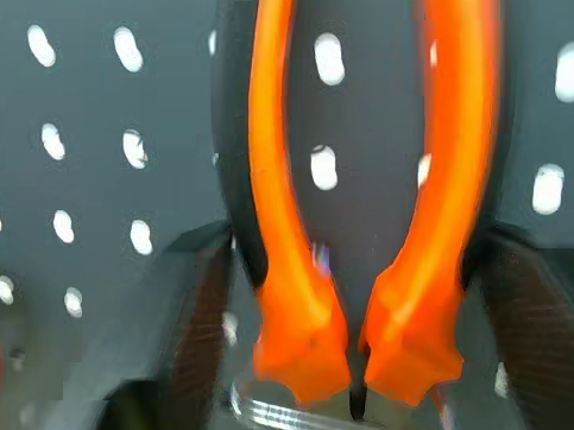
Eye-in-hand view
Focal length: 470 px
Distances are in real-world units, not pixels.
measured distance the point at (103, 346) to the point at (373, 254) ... 59 mm.
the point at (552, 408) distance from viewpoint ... 70 mm.
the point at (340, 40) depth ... 89 mm.
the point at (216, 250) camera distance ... 80 mm.
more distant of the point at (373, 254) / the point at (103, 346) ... The point at (373, 254).
